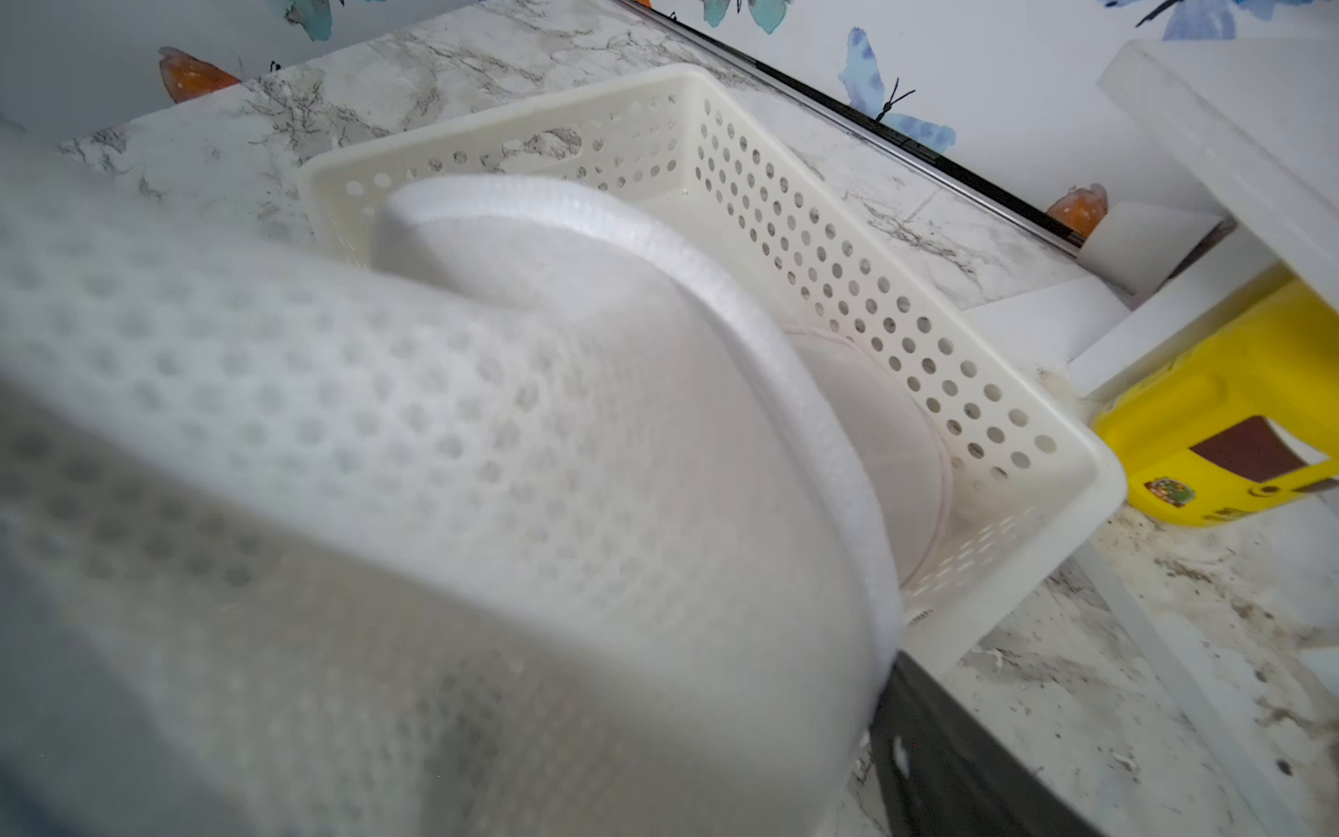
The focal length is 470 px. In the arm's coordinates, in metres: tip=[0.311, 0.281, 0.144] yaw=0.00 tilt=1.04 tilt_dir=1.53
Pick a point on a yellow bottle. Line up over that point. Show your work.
Yellow bottle: pixel (1220, 434)
Going straight down, the gripper lands at: (653, 712)
Offset right in the image ~ 0.245 m
Offset up in the image ~ 0.099 m
Image right, in the arm's axes = (cos(yaw), sin(yaw)) = (cos(0.00), sin(0.00)) = (1.000, 0.000)
Image up, in the arm's axes = (-sin(yaw), cos(yaw)) = (0.000, 1.000)
Move = offset right * image right + offset up * image up = 0.245 * (1.000, 0.000) + 0.099 * (0.000, 1.000) = (0.245, 0.099) m
New position = tip + move = (0.311, 0.281) + (0.245, 0.099) = (0.556, 0.380) m
Distance to move = sqrt(0.245**2 + 0.099**2) = 0.264 m
Lined up to begin with (within 0.02 m)? 0.264 >= 0.02, so no
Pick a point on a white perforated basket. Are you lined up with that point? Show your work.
White perforated basket: pixel (653, 134)
Going straight down, the gripper lands at: (653, 712)
Offset right in the image ~ -0.013 m
Offset up in the image ~ 0.329 m
Image right, in the arm's axes = (cos(yaw), sin(yaw)) = (cos(0.00), sin(0.00)) = (1.000, 0.000)
Image up, in the arm's axes = (-sin(yaw), cos(yaw)) = (0.000, 1.000)
Move = offset right * image right + offset up * image up = -0.013 * (1.000, 0.000) + 0.329 * (0.000, 1.000) = (-0.013, 0.329) m
New position = tip + move = (0.311, 0.281) + (-0.013, 0.329) = (0.298, 0.610) m
Distance to move = sqrt((-0.013)**2 + 0.329**2) = 0.329 m
Lined up (within 0.02 m)? 0.329 >= 0.02, so no
